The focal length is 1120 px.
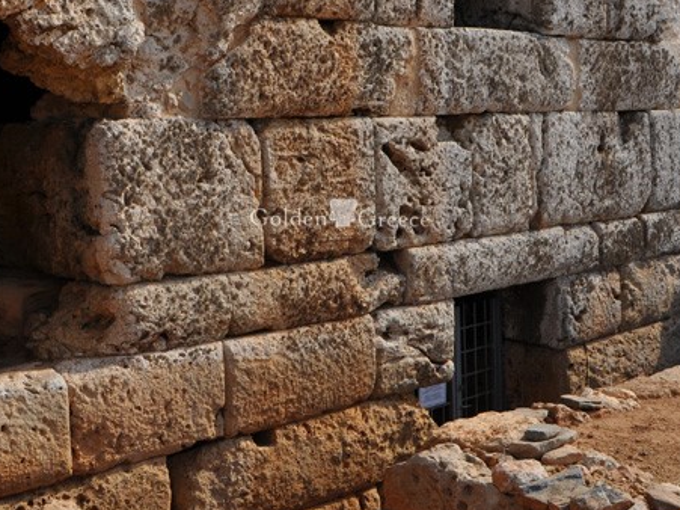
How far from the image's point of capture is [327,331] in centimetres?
658

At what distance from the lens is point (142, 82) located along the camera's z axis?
5.73m

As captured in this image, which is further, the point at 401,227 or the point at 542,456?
the point at 401,227

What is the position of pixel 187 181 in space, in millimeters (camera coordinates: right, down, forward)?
(-794, -382, 5838)

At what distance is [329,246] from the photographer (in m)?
6.56

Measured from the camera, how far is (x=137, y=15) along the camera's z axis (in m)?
5.64

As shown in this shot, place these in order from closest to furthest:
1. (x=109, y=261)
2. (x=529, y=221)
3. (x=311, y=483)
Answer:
(x=109, y=261) → (x=311, y=483) → (x=529, y=221)

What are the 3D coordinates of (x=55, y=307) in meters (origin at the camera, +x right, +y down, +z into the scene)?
(-1.48, 0.27, 5.83)

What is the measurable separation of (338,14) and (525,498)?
2.94m

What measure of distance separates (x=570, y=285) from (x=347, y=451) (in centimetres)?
244

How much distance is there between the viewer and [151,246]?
18.7ft

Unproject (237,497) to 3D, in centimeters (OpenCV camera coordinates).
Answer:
(-56, 133, 623)

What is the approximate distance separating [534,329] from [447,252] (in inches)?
57.1

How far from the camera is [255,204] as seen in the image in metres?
6.15

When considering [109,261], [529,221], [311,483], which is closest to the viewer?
[109,261]

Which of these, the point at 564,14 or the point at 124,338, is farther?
the point at 564,14

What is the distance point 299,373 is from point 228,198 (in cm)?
112

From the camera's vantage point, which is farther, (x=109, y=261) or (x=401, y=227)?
(x=401, y=227)

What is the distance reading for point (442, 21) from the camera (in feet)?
23.6

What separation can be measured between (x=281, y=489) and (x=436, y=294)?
165 cm

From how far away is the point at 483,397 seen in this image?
336 inches

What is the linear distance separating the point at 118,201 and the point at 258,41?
4.12 feet

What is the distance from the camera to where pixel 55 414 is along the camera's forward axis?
542 centimetres
